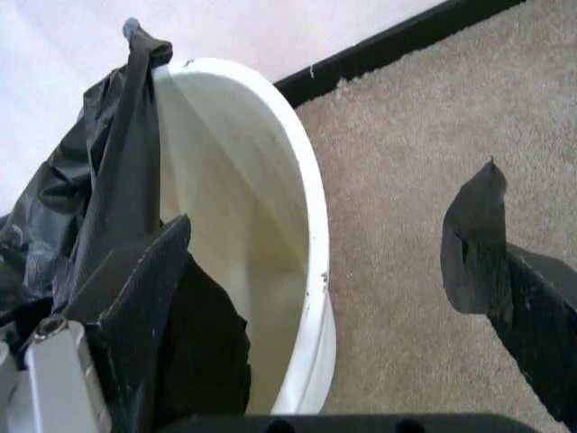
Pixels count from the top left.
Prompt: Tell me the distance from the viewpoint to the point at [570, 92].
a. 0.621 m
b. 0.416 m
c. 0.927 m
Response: b

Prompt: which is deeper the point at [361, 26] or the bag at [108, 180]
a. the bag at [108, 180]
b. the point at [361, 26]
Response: b

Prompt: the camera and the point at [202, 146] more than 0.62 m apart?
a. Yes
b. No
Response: b

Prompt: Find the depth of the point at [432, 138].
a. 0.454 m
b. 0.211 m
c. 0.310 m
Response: a

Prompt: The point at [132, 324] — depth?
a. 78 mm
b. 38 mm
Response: a

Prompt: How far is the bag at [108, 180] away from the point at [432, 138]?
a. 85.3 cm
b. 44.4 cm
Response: b

